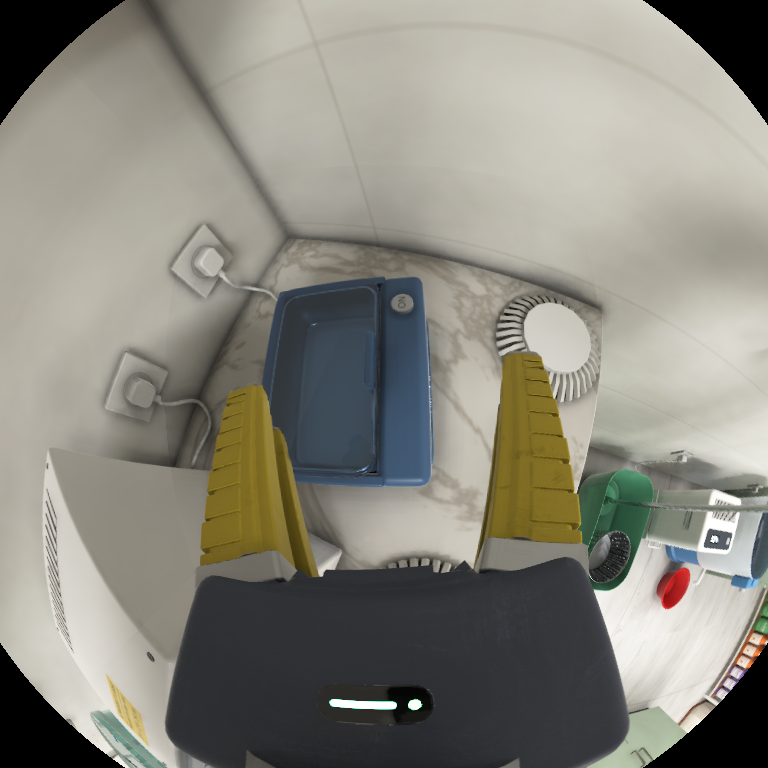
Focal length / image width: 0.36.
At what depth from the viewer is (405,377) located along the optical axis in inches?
9.75

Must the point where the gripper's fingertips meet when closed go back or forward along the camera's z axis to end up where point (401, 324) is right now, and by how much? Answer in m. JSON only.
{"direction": "forward", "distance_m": 0.118}

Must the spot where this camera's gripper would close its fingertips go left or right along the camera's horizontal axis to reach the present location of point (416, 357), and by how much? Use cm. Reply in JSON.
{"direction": "right", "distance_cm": 2.9}

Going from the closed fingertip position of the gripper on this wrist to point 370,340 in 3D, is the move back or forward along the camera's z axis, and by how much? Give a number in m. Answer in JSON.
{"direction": "forward", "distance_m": 0.089}

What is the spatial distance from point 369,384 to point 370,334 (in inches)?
1.76

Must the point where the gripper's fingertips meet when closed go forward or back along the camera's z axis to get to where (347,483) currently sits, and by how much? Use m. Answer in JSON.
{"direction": "forward", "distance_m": 0.082}

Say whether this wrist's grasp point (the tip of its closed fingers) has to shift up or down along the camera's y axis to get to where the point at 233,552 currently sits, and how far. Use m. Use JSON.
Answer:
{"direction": "down", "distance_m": 0.034}

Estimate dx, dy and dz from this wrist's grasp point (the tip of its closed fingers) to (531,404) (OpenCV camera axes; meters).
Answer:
(0.052, -0.002, -0.056)

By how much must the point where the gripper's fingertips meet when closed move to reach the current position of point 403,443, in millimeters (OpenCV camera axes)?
(16, 41, 84)

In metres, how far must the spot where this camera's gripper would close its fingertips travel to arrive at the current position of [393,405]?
0.10

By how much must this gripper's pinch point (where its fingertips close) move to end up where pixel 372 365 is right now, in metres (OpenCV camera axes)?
(-0.010, -0.024, 0.084)

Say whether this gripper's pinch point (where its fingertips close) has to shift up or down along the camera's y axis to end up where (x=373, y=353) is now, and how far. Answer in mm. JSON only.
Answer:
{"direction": "up", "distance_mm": 35}

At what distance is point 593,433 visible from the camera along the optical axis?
0.85 meters

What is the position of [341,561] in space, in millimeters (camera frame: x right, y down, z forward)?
(-54, 223, 300)

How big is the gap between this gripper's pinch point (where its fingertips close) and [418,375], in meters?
0.11

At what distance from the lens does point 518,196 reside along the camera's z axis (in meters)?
0.25

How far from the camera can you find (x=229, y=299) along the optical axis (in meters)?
0.41

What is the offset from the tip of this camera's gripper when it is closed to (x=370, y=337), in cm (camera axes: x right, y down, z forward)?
(-1.2, -4.9, 9.0)
